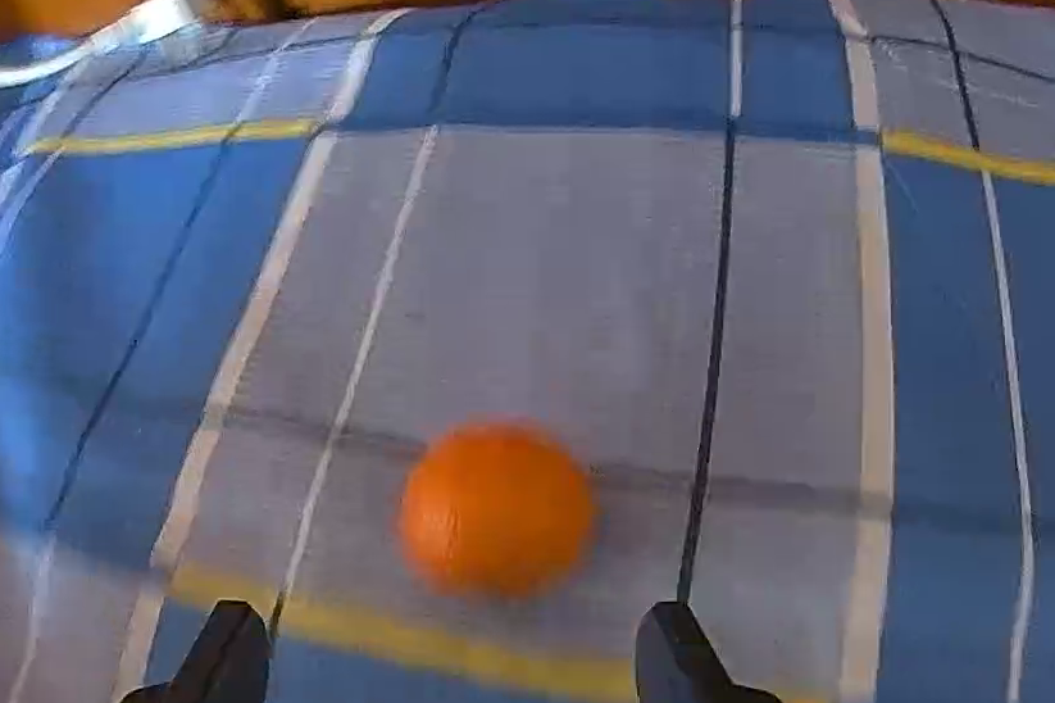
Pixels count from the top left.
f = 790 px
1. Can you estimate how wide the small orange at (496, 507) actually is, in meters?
0.042
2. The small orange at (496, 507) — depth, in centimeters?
15.2
